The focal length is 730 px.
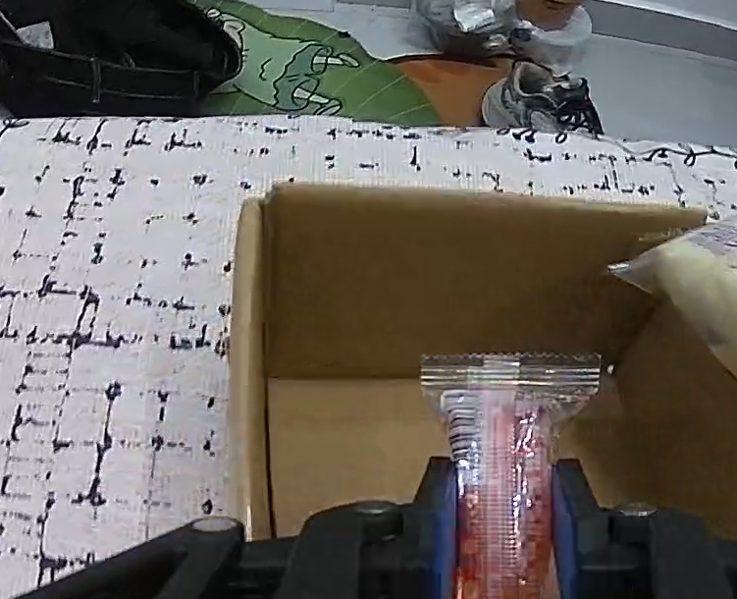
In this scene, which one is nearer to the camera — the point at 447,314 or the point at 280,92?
the point at 447,314

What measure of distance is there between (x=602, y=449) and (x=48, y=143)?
29.0cm

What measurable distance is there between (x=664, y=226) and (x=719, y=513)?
9.9 cm

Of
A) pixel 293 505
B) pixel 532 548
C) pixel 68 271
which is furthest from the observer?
pixel 68 271

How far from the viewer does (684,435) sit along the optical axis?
0.781 feet

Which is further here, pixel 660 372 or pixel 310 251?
pixel 660 372

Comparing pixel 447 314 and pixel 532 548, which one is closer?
pixel 532 548

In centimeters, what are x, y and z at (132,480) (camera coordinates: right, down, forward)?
(-8.6, 6.3, 24.5)

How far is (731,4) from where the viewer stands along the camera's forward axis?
4.245ft

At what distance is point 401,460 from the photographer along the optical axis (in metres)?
0.26

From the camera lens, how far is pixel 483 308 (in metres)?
0.25

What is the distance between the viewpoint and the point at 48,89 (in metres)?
0.78

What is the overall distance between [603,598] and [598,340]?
189 millimetres

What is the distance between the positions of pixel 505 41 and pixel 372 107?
0.27 m

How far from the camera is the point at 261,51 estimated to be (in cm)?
113.7

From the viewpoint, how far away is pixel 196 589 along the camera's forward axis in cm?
8.0

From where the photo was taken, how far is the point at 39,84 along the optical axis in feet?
2.54

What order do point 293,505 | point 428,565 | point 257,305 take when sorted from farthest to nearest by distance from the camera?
point 293,505 → point 257,305 → point 428,565

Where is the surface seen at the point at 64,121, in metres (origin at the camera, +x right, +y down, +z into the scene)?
(-0.157, -0.088, 0.339)

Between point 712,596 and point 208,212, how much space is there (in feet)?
0.92

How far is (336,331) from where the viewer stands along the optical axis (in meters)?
0.25

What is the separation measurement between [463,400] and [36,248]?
0.23m

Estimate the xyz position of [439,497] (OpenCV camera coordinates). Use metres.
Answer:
(0.011, 0.032, 0.116)
